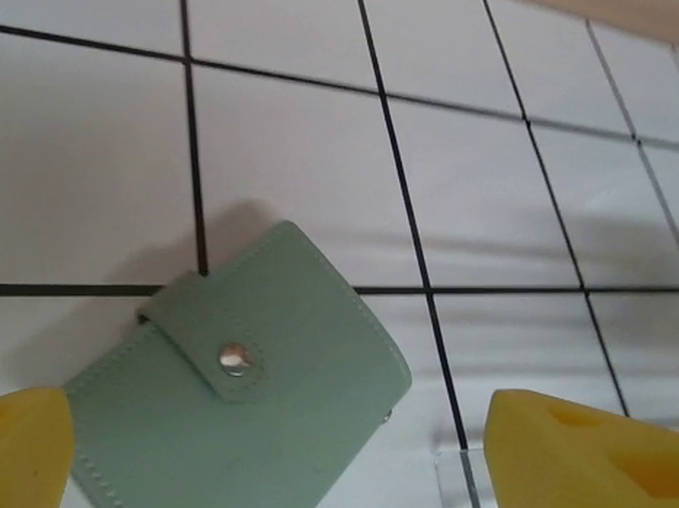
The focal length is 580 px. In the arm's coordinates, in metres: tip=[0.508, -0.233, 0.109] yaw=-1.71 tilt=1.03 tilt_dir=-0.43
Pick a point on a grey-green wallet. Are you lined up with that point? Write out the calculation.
Grey-green wallet: at (220, 421)
Where the gripper would land if lowered vertically: (142, 460)
Gap right in the image: about 0.023 m
Gap up in the image: about 0.011 m
Image right, in the arm's axes = (cos(yaw), sin(yaw)) = (cos(-1.71), sin(-1.71)) = (-0.139, -0.990)
Image up, in the arm's axes = (-sin(yaw), cos(yaw)) = (0.990, -0.139)
Move = gap right * image right + gap up * image up = 0.023 * (-0.139, -0.990) + 0.011 * (0.990, -0.139) = (0.008, -0.024) m
Target = tip + move = (0.508, -0.233) + (0.008, -0.024) = (0.516, -0.257) m
Distance to move = sqrt(0.008^2 + (-0.024)^2) = 0.025 m
Lined up (within 0.02 m)? 0.025 >= 0.02, so no
